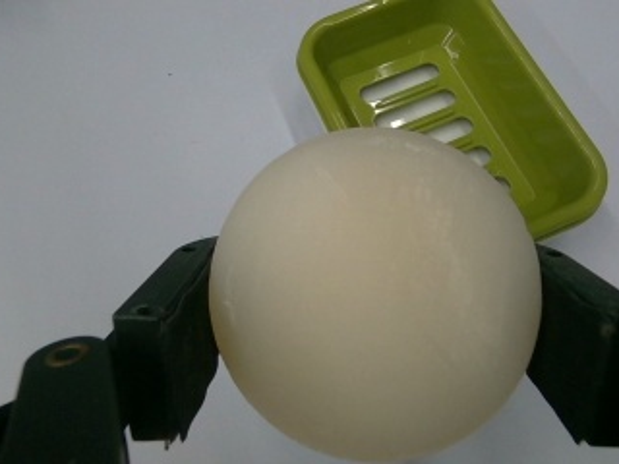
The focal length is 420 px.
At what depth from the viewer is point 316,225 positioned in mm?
71

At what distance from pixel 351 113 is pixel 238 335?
0.156 meters

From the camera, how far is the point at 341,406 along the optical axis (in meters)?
0.068

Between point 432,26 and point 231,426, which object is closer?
point 231,426

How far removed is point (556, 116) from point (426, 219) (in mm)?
140

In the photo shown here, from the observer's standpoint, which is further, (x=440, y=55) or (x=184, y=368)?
(x=440, y=55)

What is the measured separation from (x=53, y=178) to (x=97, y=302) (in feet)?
0.241

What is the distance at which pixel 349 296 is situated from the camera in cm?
6.8

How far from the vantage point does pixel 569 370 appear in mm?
72

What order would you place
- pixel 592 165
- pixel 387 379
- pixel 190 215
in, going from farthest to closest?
pixel 190 215 → pixel 592 165 → pixel 387 379

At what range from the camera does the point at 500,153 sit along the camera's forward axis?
196 mm

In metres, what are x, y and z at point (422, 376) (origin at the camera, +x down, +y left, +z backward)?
(0.023, -0.018, -0.067)

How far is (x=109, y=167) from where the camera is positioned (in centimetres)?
22.0

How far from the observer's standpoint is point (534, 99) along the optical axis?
0.177 metres

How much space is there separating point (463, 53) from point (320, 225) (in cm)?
17.8

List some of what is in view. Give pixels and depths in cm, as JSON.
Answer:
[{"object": "dish", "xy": [453, 95], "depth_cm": 20.8}, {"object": "soap", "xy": [376, 290], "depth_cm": 6.8}]

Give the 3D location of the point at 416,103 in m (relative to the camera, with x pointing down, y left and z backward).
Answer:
(-0.065, -0.054, -0.210)

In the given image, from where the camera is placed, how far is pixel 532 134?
0.184 meters
